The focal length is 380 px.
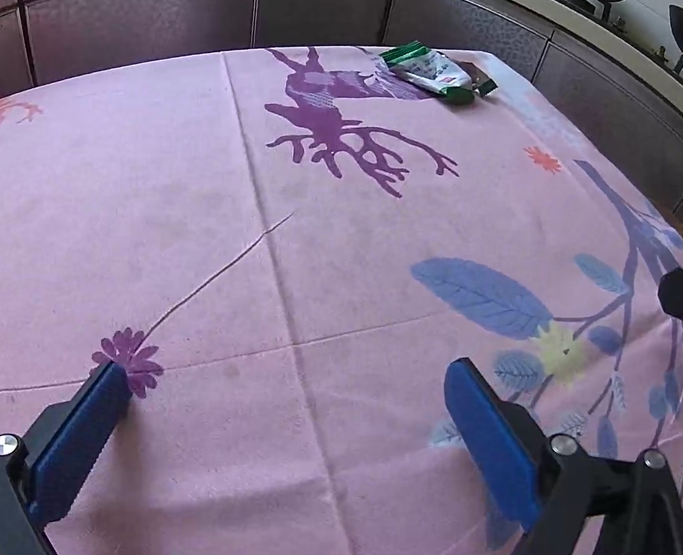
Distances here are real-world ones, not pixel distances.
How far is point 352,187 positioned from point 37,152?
0.618ft

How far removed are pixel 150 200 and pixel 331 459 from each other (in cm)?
13.4

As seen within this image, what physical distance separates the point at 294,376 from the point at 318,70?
25.5 cm

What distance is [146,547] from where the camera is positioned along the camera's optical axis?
0.08 m

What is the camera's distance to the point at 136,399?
10.5cm

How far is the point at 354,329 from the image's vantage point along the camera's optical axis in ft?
0.46

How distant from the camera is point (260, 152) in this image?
0.19m

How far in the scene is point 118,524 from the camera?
81 mm

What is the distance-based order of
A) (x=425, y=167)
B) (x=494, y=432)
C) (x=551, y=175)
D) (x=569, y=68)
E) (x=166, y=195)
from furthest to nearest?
(x=569, y=68), (x=551, y=175), (x=425, y=167), (x=166, y=195), (x=494, y=432)

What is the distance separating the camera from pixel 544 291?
0.564ft

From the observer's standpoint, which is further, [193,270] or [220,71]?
[220,71]

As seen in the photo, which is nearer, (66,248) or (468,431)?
(468,431)

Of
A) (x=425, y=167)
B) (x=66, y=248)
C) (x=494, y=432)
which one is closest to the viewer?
(x=494, y=432)

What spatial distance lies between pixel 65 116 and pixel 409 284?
0.24m

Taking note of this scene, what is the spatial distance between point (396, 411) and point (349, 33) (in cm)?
84.7

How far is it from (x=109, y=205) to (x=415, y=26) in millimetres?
843

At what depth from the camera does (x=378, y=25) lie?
773 mm

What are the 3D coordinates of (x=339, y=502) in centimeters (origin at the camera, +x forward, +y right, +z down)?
(10.1, 0.2, 6.8)

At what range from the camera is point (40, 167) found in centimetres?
15.9

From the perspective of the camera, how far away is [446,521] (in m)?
0.10

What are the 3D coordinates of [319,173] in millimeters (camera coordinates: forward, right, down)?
(190, -11, -53)

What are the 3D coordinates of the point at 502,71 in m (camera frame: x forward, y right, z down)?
(0.363, 0.192, -0.227)

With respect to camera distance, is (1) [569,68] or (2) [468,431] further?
(1) [569,68]
